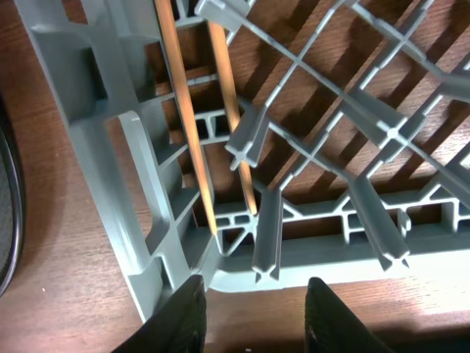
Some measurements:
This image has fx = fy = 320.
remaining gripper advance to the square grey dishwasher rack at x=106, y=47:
0.064 metres
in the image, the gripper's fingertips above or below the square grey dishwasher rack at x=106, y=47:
below
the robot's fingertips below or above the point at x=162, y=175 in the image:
below
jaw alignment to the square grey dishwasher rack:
left 0.058 metres, then up 0.065 metres
